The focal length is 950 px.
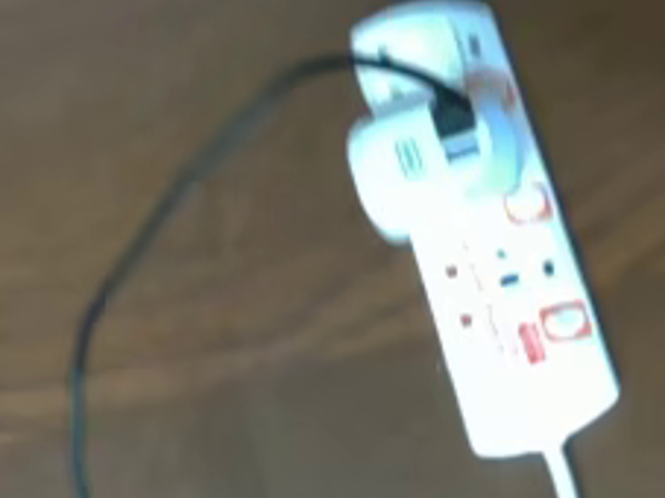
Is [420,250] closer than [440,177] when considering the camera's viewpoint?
No

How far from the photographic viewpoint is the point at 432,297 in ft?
1.377

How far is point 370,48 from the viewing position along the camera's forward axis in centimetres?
45.0

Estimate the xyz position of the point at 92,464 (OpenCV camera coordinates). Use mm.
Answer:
(-116, 104, 446)

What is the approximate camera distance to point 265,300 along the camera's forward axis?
45.5 cm

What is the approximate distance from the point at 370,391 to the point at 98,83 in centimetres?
21.5

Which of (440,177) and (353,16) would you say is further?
(353,16)

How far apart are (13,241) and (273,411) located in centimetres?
16.4

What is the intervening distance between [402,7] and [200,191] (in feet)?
0.444

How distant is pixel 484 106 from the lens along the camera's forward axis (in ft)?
1.312

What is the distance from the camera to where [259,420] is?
17.35 inches

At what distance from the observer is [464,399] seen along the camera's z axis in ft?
1.334

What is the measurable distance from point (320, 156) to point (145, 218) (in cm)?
9.3

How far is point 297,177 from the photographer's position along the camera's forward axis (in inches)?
18.48

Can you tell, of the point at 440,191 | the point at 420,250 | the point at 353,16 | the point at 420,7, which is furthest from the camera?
the point at 353,16

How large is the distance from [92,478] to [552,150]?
0.878 feet

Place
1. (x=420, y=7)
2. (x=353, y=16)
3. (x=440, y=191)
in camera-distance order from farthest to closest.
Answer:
(x=353, y=16) > (x=420, y=7) > (x=440, y=191)

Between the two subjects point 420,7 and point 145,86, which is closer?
point 420,7

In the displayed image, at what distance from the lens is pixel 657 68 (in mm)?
459

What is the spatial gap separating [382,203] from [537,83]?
0.116m

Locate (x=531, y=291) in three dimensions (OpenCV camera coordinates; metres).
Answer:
(0.085, 0.019, 0.415)

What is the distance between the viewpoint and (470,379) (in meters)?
0.408

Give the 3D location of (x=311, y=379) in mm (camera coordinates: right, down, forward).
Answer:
(-10, 61, 442)
